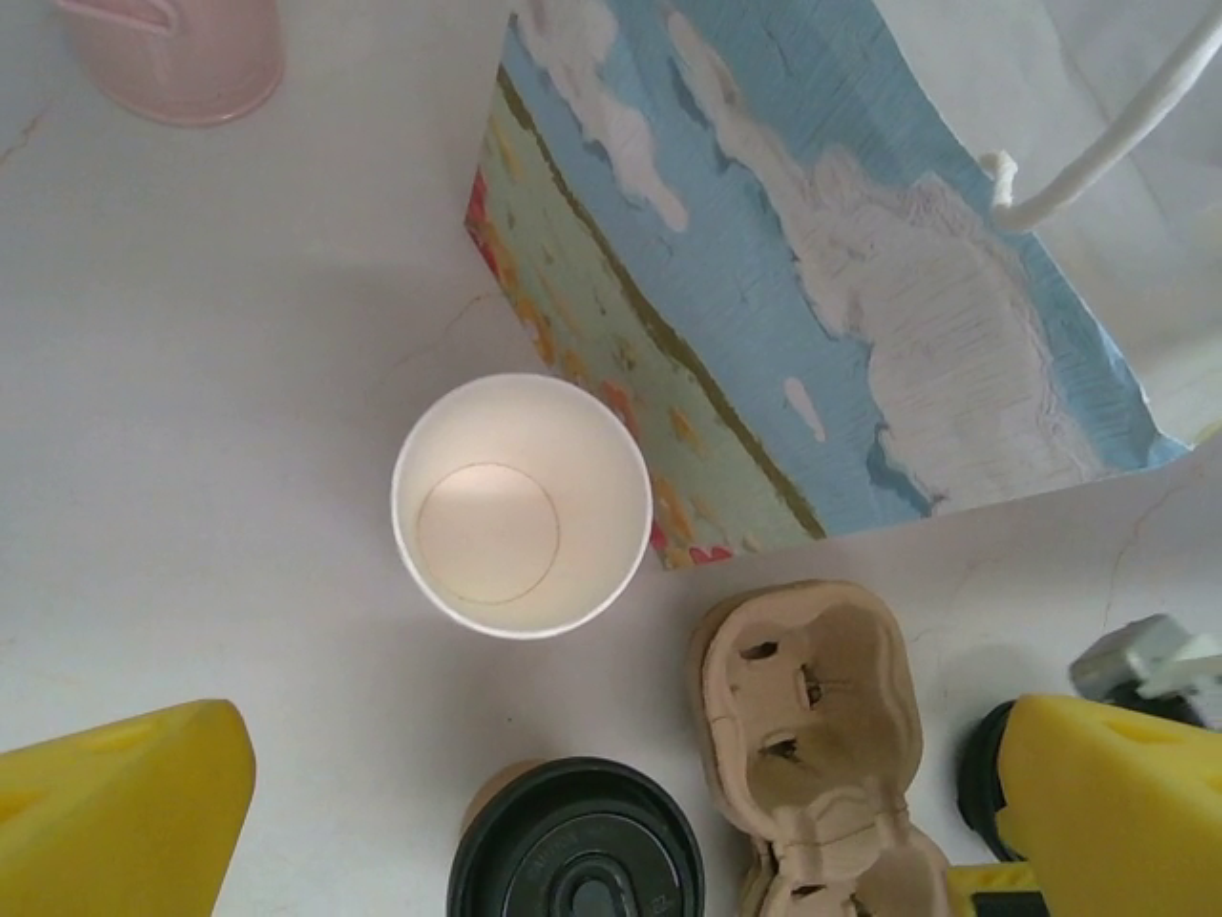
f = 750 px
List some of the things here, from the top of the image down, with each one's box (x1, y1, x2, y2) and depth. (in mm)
- pink cup: [55, 0, 284, 126], 317 mm
- blue floral paper bag: [468, 0, 1184, 565], 203 mm
- white paper cup: [391, 374, 653, 638], 336 mm
- brown cardboard cup carrier: [689, 583, 949, 917], 368 mm
- gray plastic part: [1069, 613, 1191, 701], 227 mm
- black round object: [447, 758, 705, 917], 242 mm

